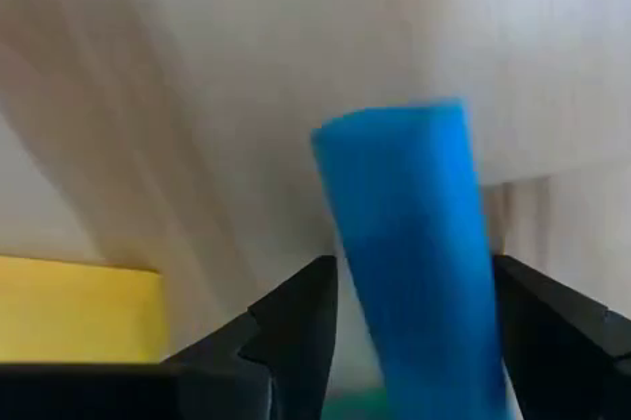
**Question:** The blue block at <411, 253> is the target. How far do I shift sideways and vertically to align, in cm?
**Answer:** Just 0.3 centimetres to the left and 1.6 centimetres up.

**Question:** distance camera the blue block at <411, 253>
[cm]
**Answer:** 8.7 centimetres from the camera.

